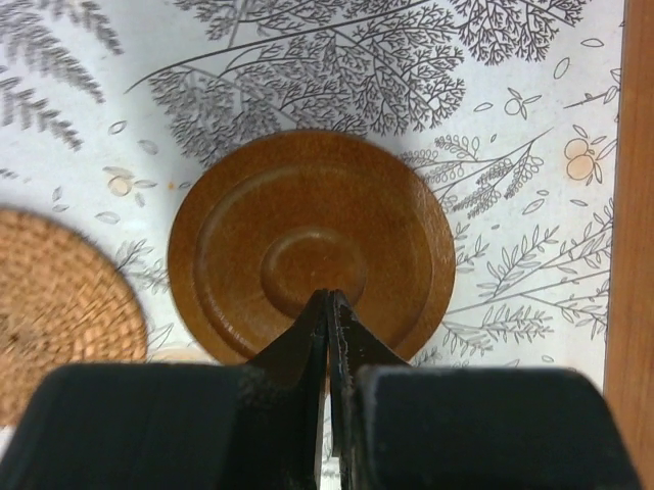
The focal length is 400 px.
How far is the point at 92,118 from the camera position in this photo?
14.1 cm

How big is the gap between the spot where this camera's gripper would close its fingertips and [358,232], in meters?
0.027

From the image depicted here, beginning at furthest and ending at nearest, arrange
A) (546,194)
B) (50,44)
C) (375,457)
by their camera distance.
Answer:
(546,194) > (50,44) > (375,457)

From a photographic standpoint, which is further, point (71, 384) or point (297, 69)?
point (297, 69)

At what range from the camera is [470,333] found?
0.577 ft

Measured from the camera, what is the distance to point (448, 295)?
15.9cm

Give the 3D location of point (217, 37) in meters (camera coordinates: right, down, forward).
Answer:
(-0.038, -0.071, 0.133)

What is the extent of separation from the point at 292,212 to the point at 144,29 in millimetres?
78

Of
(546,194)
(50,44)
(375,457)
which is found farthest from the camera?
(546,194)

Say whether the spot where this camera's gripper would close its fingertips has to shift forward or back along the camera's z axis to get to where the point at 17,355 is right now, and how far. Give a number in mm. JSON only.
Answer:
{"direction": "forward", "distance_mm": 19}

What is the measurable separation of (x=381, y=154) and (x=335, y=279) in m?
0.051

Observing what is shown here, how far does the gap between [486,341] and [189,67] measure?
0.162m

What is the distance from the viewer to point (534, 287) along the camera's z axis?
0.169m

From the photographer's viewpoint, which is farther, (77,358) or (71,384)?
(77,358)

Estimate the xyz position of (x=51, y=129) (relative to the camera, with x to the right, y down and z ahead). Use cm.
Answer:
(-10.0, -4.3, 14.2)

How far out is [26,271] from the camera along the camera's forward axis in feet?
0.508

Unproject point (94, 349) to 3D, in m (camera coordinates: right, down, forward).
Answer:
(-0.100, 0.043, 0.168)

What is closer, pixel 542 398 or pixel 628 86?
pixel 542 398

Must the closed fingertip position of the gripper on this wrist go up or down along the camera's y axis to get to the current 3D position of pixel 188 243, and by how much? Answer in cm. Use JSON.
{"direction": "up", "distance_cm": 2.1}

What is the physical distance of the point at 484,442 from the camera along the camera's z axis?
0.098ft

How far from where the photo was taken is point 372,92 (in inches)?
5.53

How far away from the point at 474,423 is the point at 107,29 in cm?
15.8

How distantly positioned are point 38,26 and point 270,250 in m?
0.107

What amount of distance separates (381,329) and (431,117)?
0.274 feet

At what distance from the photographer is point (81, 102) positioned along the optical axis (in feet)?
0.457

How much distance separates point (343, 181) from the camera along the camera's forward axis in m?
0.141

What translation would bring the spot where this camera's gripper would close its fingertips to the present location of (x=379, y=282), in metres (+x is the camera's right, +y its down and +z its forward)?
(0.020, -0.006, 0.008)
